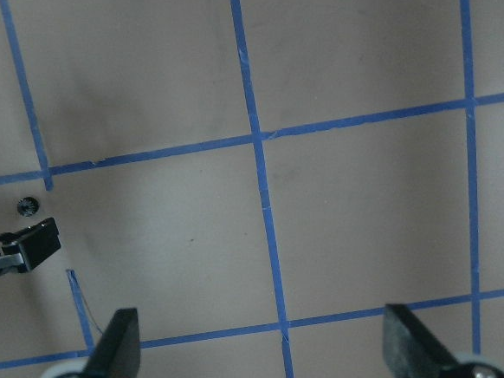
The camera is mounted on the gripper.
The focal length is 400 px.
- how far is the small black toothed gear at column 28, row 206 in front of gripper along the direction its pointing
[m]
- 0.308 m
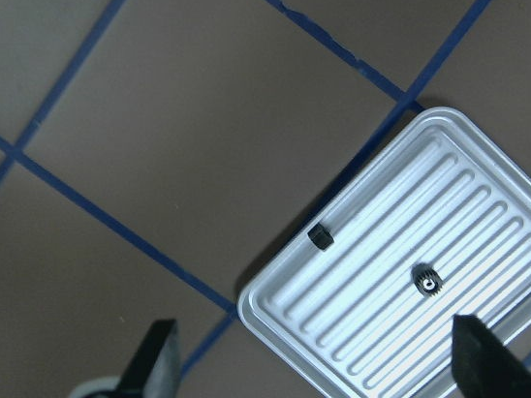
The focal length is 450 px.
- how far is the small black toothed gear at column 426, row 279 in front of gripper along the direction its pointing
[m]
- 0.225 m
